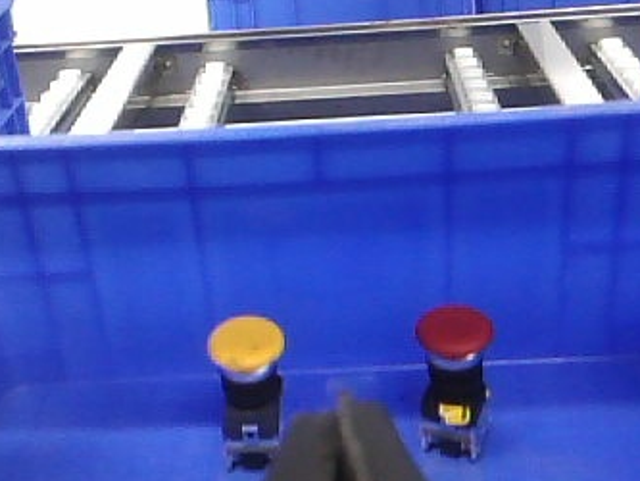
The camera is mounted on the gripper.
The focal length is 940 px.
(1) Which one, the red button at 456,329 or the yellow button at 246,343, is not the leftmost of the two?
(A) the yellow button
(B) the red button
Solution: B
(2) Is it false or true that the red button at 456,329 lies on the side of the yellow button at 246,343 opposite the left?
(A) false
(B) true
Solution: B
